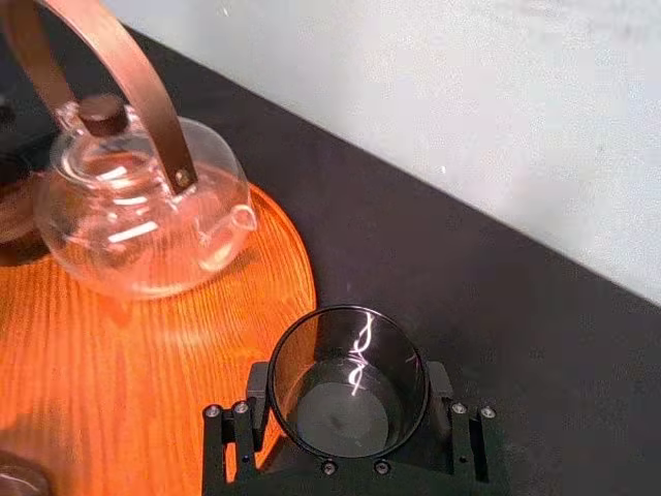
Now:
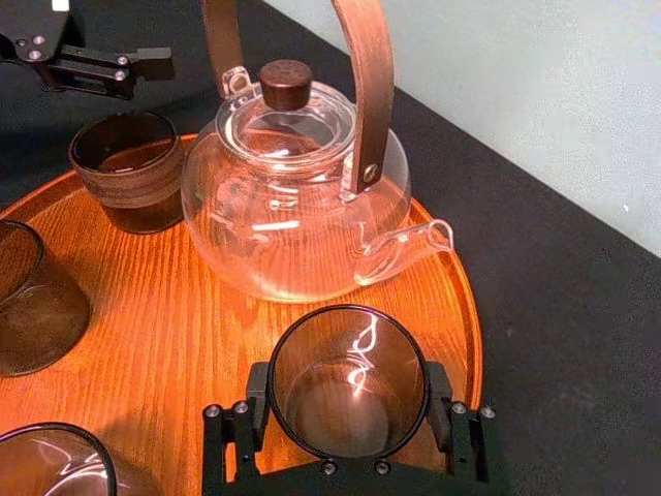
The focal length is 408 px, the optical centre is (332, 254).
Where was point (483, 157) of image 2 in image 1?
[329, 144]
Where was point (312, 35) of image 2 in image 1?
[174, 53]
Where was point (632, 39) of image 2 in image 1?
[401, 35]
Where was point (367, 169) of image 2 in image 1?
[178, 175]
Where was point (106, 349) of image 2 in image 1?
out of view
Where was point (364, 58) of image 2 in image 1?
[134, 92]
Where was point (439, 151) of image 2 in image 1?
[291, 145]
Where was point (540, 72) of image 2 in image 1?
[351, 67]
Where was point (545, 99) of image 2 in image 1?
[362, 88]
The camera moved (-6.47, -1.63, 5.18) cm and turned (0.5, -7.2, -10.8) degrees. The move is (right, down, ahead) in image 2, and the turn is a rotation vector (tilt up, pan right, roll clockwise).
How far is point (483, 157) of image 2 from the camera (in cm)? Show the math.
Match in image 1: (329, 144)
Lens distortion: small
Without the rotation = (329, 144) rotated by (-0.5, 7.2, 10.8) degrees = (401, 153)
Shift in x = 401 - 483 = -82 px
Pixels from centre = 401 - 332 = 69 px
Depth = (focal length * move right - pixels from centre * move ahead) / shift = (408 * (-6.47) - 69 * 5.18) / (-82) = (-2639.76 - 357.42) / (-82) = -2997.18 / (-82) = 36.6 cm
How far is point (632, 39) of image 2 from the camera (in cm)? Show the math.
Match in image 1: (401, 35)
Lens distortion: small
Without the rotation = (401, 35) rotated by (-0.5, 7.2, 10.8) degrees = (496, 54)
Shift in x = 496 - 632 = -136 px
Pixels from centre = 496 - 332 = 164 px
Depth = (focal length * move right - pixels from centre * move ahead) / shift = (408 * (-6.47) - 164 * 5.18) / (-136) = (-2639.76 - 849.52) / (-136) = -3489.28 / (-136) = 25.7 cm
